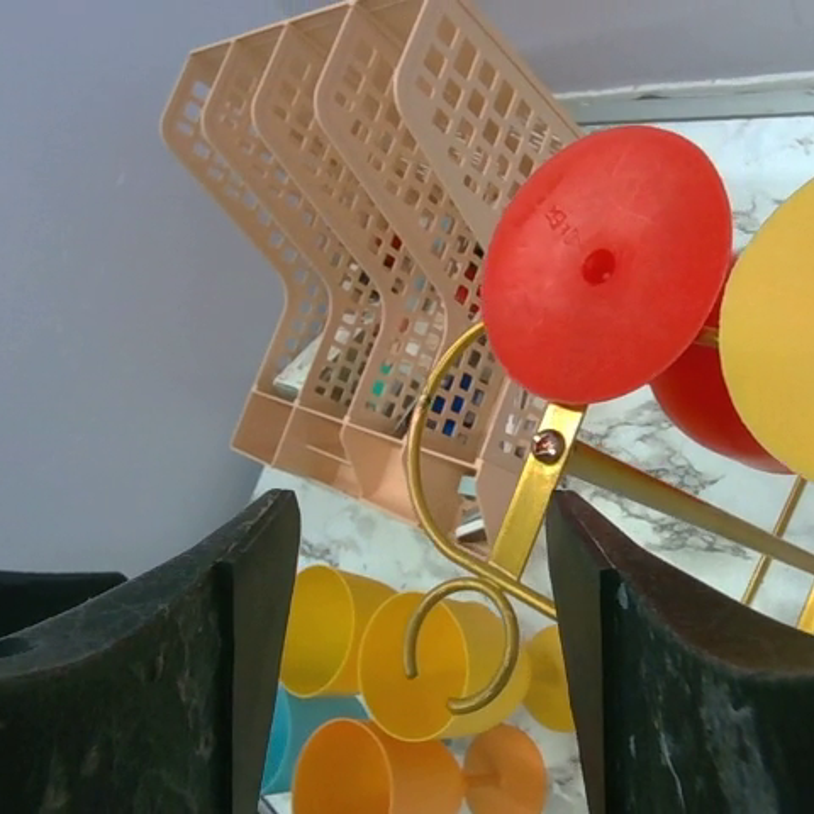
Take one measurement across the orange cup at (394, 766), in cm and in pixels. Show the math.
Physical span ≈ 9.9 cm
Opposite edges: (297, 766), (458, 766)
Apparent span = 458 − 297 = 161 px
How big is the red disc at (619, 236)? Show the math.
Physical span ≈ 7.4 cm
Opposite edges: (540, 396), (671, 133)
Apparent span = √((671 − 540)² + (396 − 133)²) = 294 px
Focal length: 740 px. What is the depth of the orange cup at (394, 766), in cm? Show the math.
Distance from the camera = focal length × physical span / apparent span = 740 × 9.9 / 161 = 45.5 cm
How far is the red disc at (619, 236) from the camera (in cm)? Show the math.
Distance from the camera = focal length × physical span / apparent span = 740 × 7.4 / 294 = 18.6 cm
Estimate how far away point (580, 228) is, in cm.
19.8
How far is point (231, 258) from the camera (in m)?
0.811
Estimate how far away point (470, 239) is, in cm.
59.0
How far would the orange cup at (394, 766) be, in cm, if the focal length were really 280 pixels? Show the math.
Distance from the camera = focal length × physical span / apparent span = 280 × 9.9 / 161 = 17.2 cm
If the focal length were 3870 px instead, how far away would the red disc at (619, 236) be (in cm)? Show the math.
Distance from the camera = focal length × physical span / apparent span = 3870 × 7.4 / 294 = 97.4 cm
